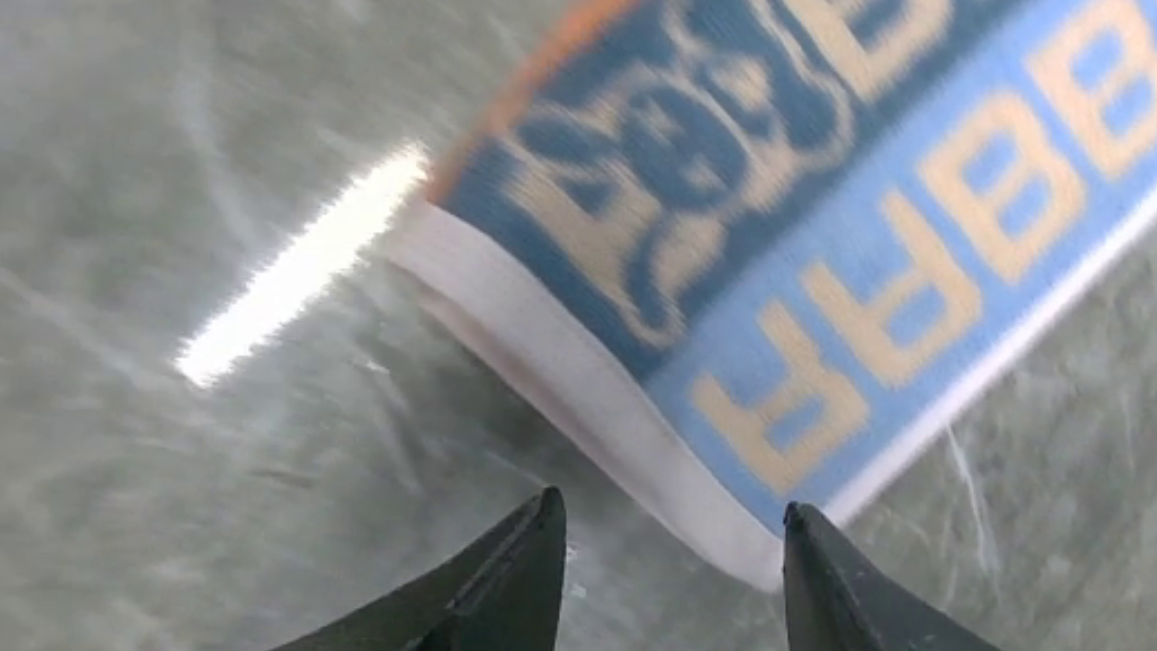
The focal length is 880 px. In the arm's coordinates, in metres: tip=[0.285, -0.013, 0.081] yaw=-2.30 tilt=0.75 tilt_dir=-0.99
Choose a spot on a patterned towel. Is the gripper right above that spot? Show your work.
Patterned towel: at (862, 121)
Spot straight below the gripper: (630, 458)
Error right in the image ~ 0.058 m
Error up in the image ~ 0.078 m
Image right, in the arm's axes = (cos(yaw), sin(yaw)) = (cos(-2.30), sin(-2.30)) = (-0.666, -0.746)
Image up, in the arm's axes = (-sin(yaw), cos(yaw)) = (0.746, -0.666)
Move = error right * image right + error up * image up = 0.058 * (-0.666, -0.746) + 0.078 * (0.746, -0.666) = (0.020, -0.095) m
Target = tip + move = (0.285, -0.013) + (0.020, -0.095) = (0.305, -0.108) m
Length of the move = sqrt(0.020**2 + (-0.095)**2) = 0.097 m
Lined up (within 0.02 m)? 0.097 >= 0.02, so no
